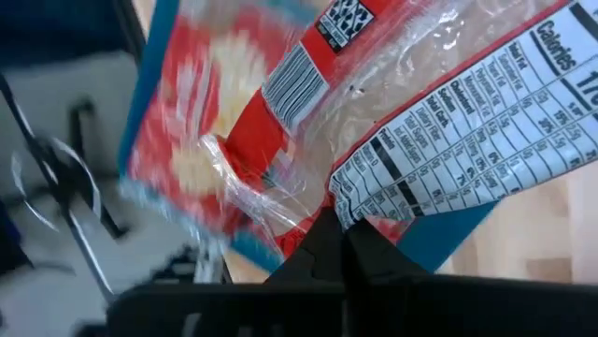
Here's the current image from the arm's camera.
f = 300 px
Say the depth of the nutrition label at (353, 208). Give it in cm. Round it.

Approximately 10 cm.

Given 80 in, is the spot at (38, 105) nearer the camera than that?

Yes.

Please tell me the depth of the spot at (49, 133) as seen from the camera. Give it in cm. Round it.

127 cm, roughly.

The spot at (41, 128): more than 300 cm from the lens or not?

No.

